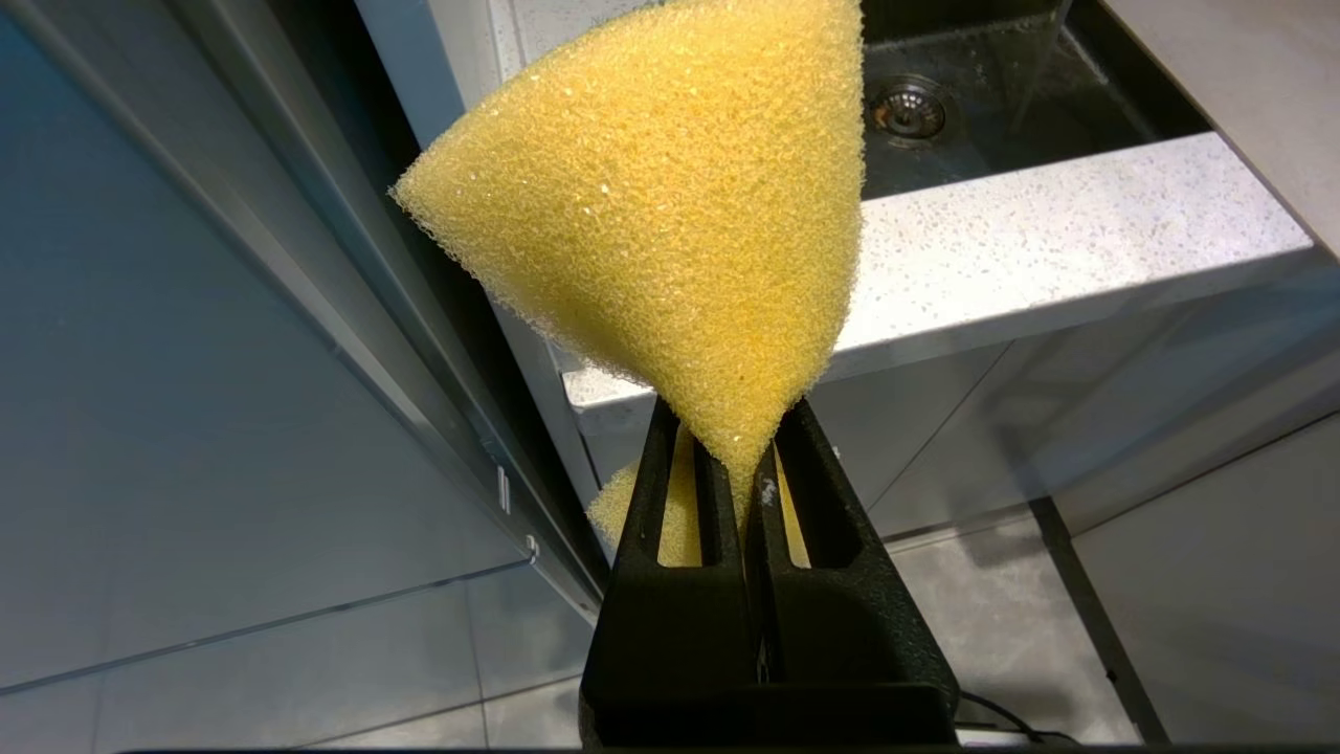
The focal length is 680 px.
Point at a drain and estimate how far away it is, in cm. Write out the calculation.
Position in the image: (909, 106)
Edge pixels: (879, 89), (943, 131)
Apparent size = sqrt((943 - 879)^2 + (131 - 89)^2) = 77 px
Actual size ≈ 9.0 cm
Depth = focal length * actual size / apparent size = 680 * 9.0 / 77 = 79.5 cm
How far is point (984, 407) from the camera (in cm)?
54.6
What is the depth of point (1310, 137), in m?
0.456
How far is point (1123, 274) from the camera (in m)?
0.404
